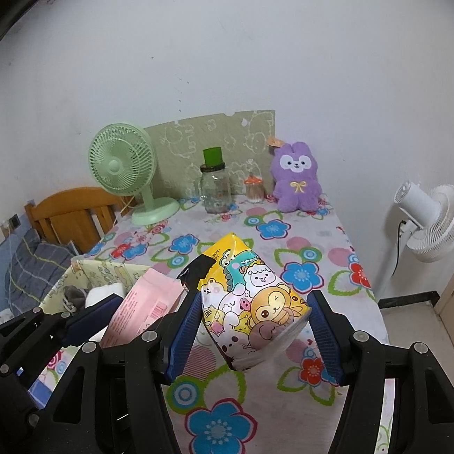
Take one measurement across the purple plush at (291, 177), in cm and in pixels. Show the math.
Physical size ≈ 12.1 cm
Edges: (274, 179), (316, 175)
Size in the image = √((316 − 274)² + (179 − 175)²) = 42 px
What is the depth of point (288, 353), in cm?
25.8
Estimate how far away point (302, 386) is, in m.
0.22
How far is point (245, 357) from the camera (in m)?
0.10
